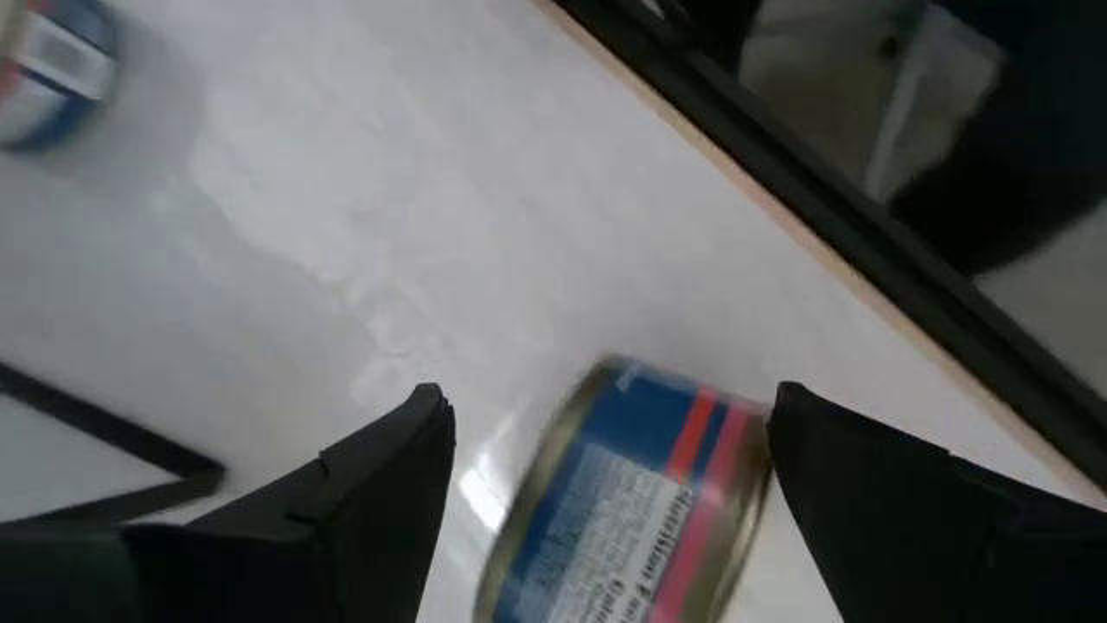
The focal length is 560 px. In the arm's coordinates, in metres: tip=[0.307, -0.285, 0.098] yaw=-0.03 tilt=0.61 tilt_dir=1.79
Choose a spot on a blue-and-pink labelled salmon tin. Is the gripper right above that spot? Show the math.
Blue-and-pink labelled salmon tin: at (632, 447)
Going straight down, the gripper lands at: (610, 415)
Error right in the image ≈ 0.004 m
Error up in the image ≈ -0.007 m
Image right, in the arm's axes = (cos(yaw), sin(yaw)) = (cos(-0.03), sin(-0.03)) = (1.000, -0.030)
Image up, in the arm's axes = (-sin(yaw), cos(yaw)) = (0.030, 1.000)
Move = error right * image right + error up * image up = 0.004 * (1.000, -0.030) + (-0.007) * (0.030, 1.000) = (0.004, -0.007) m
Target = tip + move = (0.307, -0.285) + (0.004, -0.007) = (0.311, -0.292) m
Length of the move = sqrt(0.004^2 + (-0.007)^2) = 0.008 m
Lined up (within 0.02 m)? 0.008 < 0.02, so yes
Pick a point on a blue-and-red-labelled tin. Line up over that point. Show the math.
Blue-and-red-labelled tin: at (59, 37)
Going straight down, the gripper lands at: (610, 415)
Error right in the image ≈ -0.217 m
Error up in the image ≈ 0.153 m
Image right, in the arm's axes = (cos(yaw), sin(yaw)) = (cos(-0.03), sin(-0.03)) = (1.000, -0.030)
Image up, in the arm's axes = (-sin(yaw), cos(yaw)) = (0.030, 1.000)
Move = error right * image right + error up * image up = -0.217 * (1.000, -0.030) + 0.153 * (0.030, 1.000) = (-0.212, 0.160) m
Target = tip + move = (0.307, -0.285) + (-0.212, 0.160) = (0.095, -0.125) m
Length of the move = sqrt((-0.212)^2 + 0.160^2) = 0.266 m
Lined up to begin with (within 0.02 m)? 0.266 >= 0.02, so no
